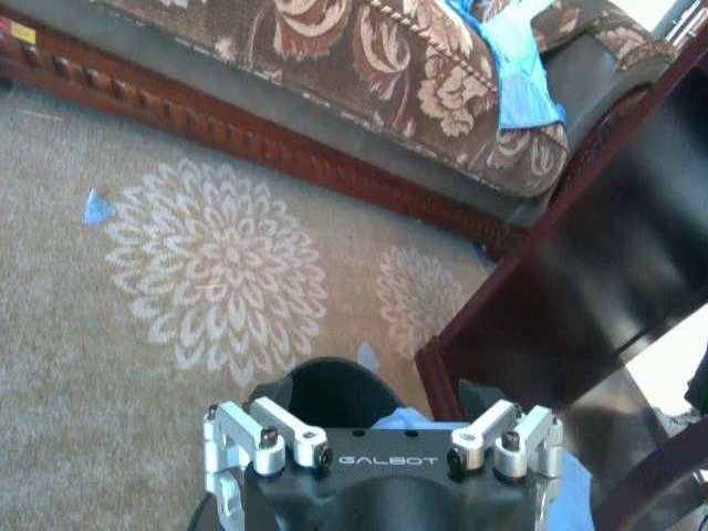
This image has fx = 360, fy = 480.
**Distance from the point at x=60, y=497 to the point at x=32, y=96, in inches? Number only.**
22.9

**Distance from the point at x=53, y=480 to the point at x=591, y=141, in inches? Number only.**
57.0

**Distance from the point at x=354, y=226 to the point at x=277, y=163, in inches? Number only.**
11.7

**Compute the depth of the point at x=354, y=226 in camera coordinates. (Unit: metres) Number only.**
1.060

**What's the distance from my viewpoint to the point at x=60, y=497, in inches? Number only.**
17.0

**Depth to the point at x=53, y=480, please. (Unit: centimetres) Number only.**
43.5

